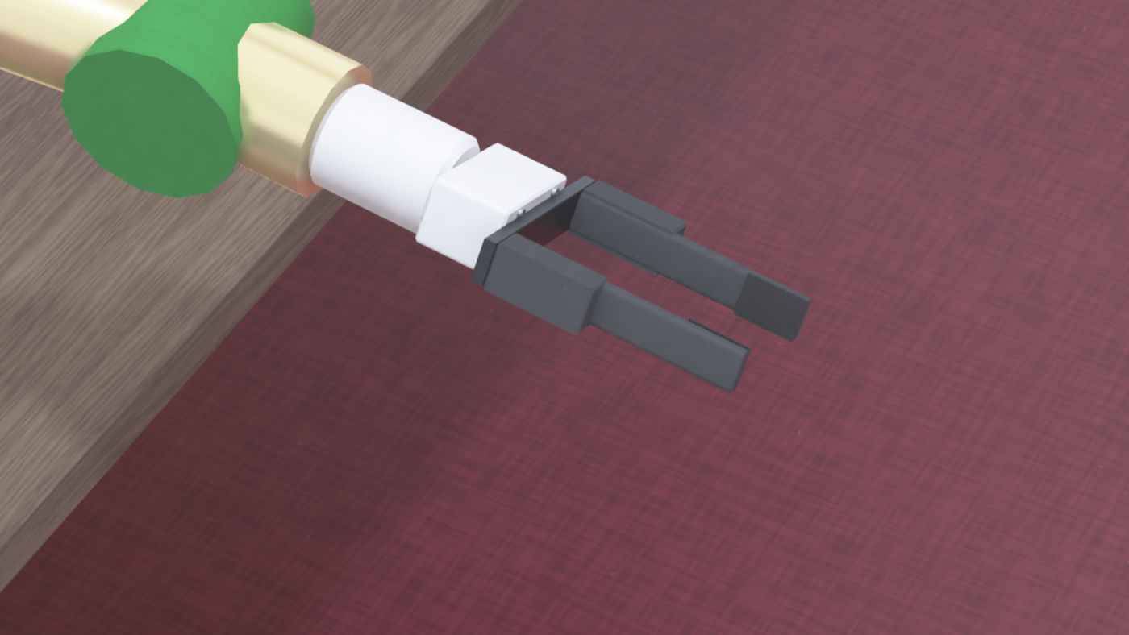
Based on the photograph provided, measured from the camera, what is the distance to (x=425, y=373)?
2695 mm

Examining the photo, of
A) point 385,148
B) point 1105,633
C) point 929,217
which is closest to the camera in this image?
point 385,148

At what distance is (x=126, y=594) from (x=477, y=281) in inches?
46.81

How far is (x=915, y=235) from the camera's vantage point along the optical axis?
2.796m

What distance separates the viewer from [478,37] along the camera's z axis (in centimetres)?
195.8

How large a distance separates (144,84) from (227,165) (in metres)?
0.048

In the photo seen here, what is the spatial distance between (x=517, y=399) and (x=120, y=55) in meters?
1.257

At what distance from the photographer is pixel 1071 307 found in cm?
273.9

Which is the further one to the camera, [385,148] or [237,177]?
[237,177]

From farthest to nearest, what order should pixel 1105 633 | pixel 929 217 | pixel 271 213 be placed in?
pixel 929 217 → pixel 1105 633 → pixel 271 213

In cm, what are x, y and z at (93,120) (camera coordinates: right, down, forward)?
(-19.2, -8.0, 146.9)

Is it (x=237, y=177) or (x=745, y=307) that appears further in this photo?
(x=237, y=177)

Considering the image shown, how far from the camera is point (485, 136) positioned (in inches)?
113.49

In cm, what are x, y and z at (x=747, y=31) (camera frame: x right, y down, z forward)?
(15.1, -23.6, 297.1)

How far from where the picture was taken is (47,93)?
1.900m

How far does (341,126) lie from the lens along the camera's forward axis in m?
1.446

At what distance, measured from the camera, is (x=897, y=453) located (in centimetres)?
263.3

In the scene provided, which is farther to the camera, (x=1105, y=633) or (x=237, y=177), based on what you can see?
(x=1105, y=633)

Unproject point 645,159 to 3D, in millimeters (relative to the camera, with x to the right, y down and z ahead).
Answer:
(64, -125, 2861)

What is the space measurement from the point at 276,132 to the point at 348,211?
4.515 ft

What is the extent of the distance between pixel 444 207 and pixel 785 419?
1.256 metres

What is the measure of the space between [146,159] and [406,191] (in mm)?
115

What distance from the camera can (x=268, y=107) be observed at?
1.447 metres
